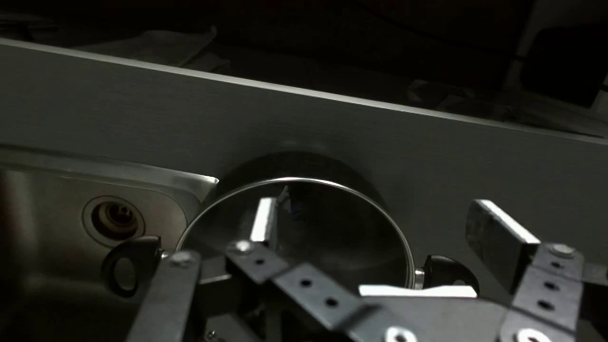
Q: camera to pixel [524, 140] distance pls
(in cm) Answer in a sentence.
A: The range from the camera to pixel [524, 140] is 41.8 cm.
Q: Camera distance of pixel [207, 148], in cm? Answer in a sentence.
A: The z-distance from the camera to pixel [207, 148] is 41.5 cm.
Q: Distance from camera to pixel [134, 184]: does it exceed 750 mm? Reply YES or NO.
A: NO
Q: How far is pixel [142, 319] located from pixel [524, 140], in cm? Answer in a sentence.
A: The distance of pixel [142, 319] from pixel [524, 140] is about 45.6 cm.
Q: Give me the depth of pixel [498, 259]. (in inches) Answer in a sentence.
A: The estimated depth of pixel [498, 259] from the camera is 5.3 in.
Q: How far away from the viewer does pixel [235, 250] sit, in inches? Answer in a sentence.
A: In this image, the depth of pixel [235, 250] is roughly 4.4 in.
